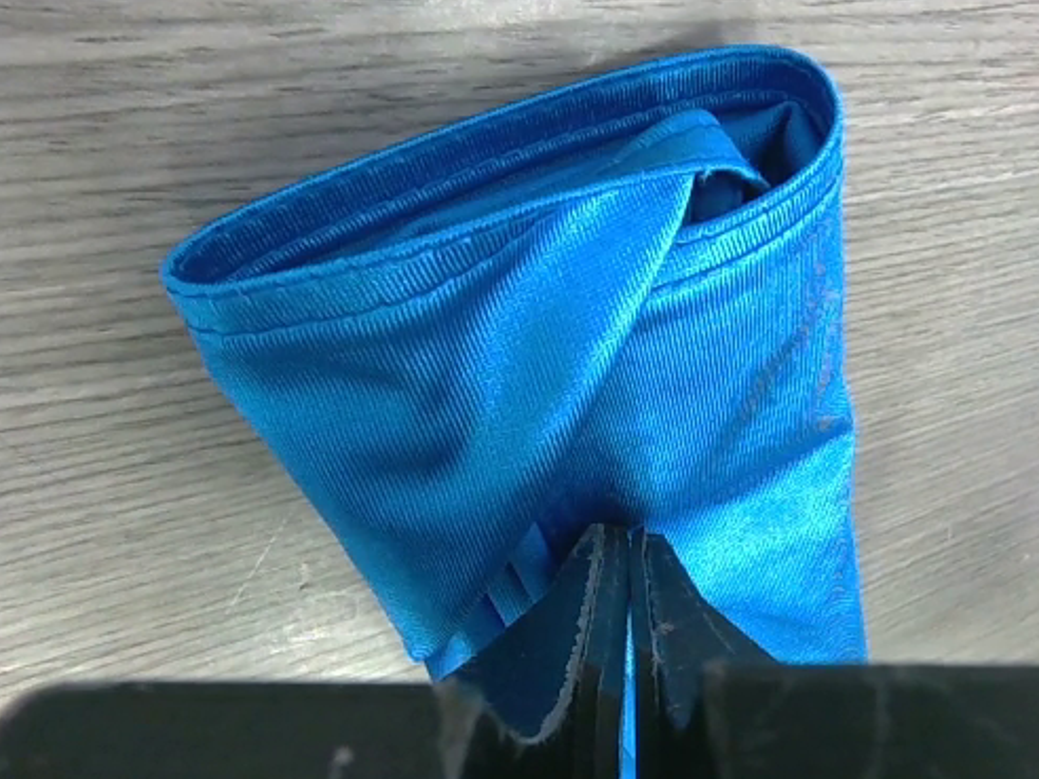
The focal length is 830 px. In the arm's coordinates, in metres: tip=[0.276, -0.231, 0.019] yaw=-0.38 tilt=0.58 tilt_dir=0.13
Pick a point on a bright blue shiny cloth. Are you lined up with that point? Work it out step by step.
Bright blue shiny cloth: pixel (543, 319)
Going straight down, the gripper lands at: (600, 515)
Offset right in the image ≈ -0.014 m
Offset up in the image ≈ 0.048 m
Image right, in the arm's axes = (cos(yaw), sin(yaw)) = (cos(-0.38), sin(-0.38)) = (0.929, -0.371)
Image up, in the arm's axes = (-sin(yaw), cos(yaw)) = (0.371, 0.929)
Move = offset right × image right + offset up × image up = -0.014 × (0.929, -0.371) + 0.048 × (0.371, 0.929) = (0.005, 0.050) m
New position = tip + move = (0.276, -0.231) + (0.005, 0.050) = (0.281, -0.181) m
Length of the move = √(0.005² + 0.050²) = 0.050 m
Lined up (within 0.02 m)? 0.050 ≥ 0.02, so no
